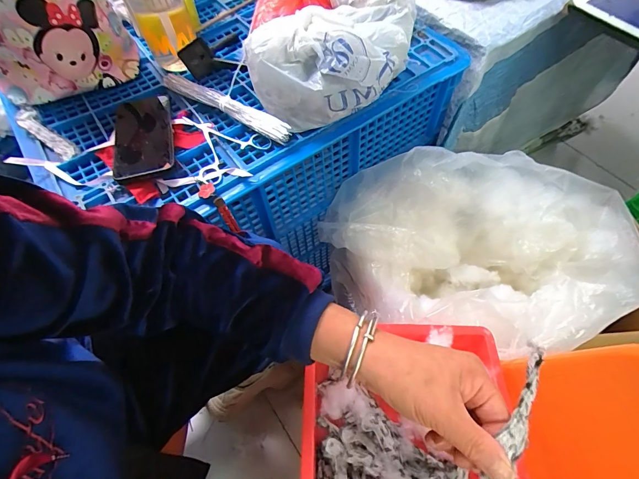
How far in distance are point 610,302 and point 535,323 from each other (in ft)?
0.310

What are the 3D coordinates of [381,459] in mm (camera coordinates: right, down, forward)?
(78, 275, 432)

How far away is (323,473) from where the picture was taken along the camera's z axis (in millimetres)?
426

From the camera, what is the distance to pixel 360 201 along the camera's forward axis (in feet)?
1.837

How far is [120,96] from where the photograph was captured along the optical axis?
0.560 metres

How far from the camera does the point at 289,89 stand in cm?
45.2

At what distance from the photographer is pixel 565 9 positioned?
1.937 ft

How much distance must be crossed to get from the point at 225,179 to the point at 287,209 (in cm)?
13.0

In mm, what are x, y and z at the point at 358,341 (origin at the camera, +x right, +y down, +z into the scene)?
(31, 83, 282)

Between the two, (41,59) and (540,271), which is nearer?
(41,59)

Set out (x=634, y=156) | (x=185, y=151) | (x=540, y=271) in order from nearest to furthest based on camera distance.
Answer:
(x=185, y=151)
(x=540, y=271)
(x=634, y=156)

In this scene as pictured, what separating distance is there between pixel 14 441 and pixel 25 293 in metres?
0.094

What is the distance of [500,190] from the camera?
1.902 ft

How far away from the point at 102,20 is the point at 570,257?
32.41 inches

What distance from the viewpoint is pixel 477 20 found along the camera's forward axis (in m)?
0.597

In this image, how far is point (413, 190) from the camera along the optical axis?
0.530 m

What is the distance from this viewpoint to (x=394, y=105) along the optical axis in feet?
1.694

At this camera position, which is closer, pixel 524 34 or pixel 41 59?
pixel 41 59

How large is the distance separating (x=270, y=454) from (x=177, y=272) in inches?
23.74

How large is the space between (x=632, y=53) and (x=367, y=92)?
94.6 cm

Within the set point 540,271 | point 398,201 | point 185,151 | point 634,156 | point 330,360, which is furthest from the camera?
point 634,156

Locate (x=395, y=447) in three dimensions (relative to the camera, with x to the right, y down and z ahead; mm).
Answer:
(97, 264, 440)
